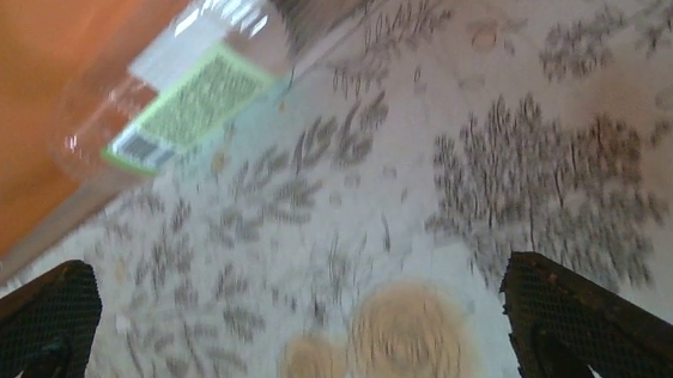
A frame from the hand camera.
Q1. How far must the end effector move forward until its tips are level with the patterned cloth located at <487, 119> (cm)?
A1. 5.7 cm along the approach axis.

Q2. Whether the patterned cloth located at <487, 119> is to the gripper's right.
A2. yep

